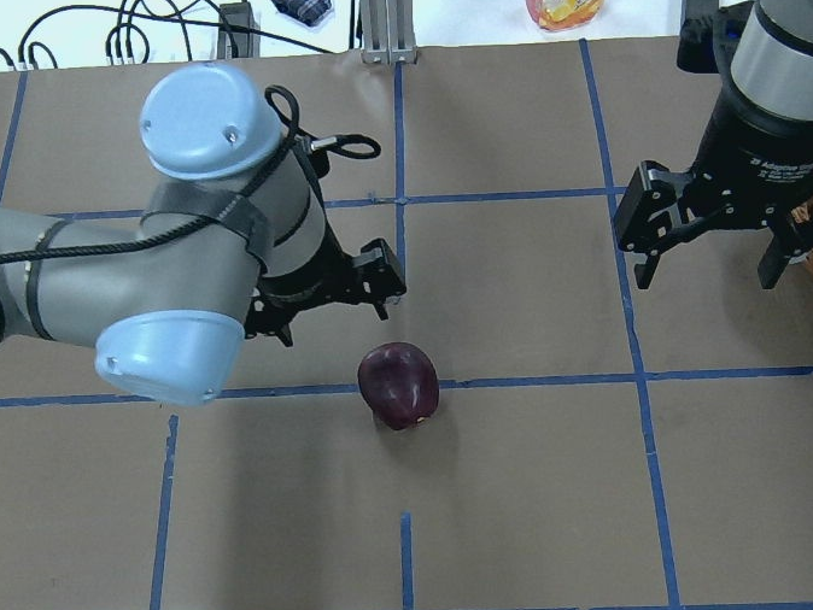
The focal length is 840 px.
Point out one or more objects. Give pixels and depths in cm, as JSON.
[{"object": "black power adapter", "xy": [239, 33], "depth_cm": 117.2}, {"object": "dark blue pouch", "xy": [303, 4], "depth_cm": 120.6}]
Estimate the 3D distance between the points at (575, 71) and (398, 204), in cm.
29.0
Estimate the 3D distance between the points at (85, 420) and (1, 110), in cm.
46.8
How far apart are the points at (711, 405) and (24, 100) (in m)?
0.915
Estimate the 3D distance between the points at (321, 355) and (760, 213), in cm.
48.2
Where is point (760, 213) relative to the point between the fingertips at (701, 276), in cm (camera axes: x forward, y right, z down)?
-8.5, 0.6, -2.8
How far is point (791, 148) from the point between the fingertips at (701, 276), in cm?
16.0
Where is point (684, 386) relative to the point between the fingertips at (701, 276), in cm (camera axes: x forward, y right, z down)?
24.0, 7.3, 7.8
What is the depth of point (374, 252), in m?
0.679
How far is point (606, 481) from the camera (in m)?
0.831
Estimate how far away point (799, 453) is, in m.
0.832
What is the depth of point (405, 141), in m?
1.019
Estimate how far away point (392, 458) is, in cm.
85.1
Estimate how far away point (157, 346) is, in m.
0.462
